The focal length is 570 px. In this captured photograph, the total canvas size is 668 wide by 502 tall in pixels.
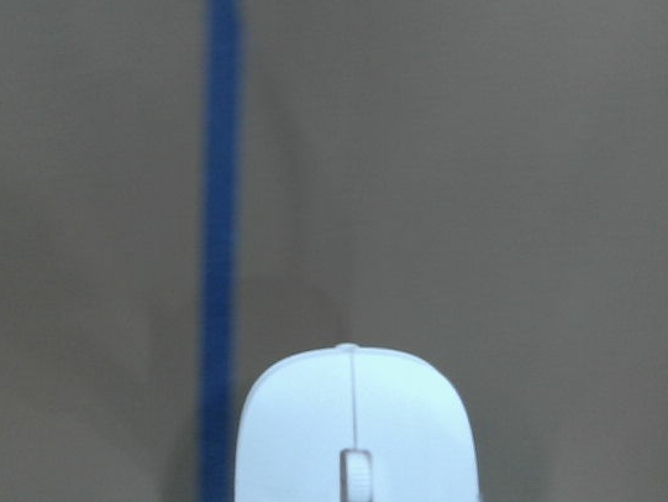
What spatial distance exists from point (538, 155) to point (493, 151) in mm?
14

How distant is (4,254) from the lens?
160 mm

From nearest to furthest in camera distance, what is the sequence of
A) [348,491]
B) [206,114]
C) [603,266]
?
[348,491]
[206,114]
[603,266]

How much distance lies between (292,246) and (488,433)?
88 mm

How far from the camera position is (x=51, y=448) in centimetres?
17.0

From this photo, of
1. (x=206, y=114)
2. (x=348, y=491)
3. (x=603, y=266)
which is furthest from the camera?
(x=603, y=266)

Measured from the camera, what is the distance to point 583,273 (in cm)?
18.3

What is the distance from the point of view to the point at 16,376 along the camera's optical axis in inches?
6.53

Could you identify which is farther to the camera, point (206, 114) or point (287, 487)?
point (206, 114)

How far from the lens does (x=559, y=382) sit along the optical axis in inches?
7.35

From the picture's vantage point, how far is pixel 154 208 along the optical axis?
0.164m

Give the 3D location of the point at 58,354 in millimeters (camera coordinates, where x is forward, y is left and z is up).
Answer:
(166, 81, -30)

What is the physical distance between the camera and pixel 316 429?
0.120 metres

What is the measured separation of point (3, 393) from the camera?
0.545 feet

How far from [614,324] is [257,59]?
13.8 centimetres

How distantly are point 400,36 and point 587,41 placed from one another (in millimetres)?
56

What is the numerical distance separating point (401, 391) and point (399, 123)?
0.266ft

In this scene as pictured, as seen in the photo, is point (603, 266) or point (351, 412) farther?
point (603, 266)

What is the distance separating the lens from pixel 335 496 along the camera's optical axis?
0.384ft

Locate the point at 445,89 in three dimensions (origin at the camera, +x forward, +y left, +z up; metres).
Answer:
(0.169, -0.032, 0.047)

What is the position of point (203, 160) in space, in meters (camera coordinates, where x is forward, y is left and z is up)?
(0.163, 0.038, 0.026)

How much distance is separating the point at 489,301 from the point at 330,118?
74 mm
